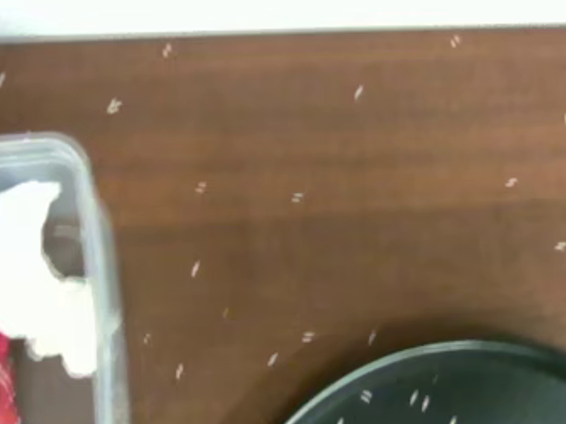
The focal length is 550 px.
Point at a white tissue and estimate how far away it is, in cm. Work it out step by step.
Location: (34, 302)
Endpoints: (0, 193), (48, 354)
Apparent span = sqrt((48 - 0)^2 + (354 - 193)^2) = 168 px
True span: about 10.1 cm
Distance = focal length * true span / apparent span = 550 * 10.1 / 168 = 33.1 cm
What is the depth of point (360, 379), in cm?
36.1
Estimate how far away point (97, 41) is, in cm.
41.1
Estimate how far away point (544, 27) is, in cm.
44.9
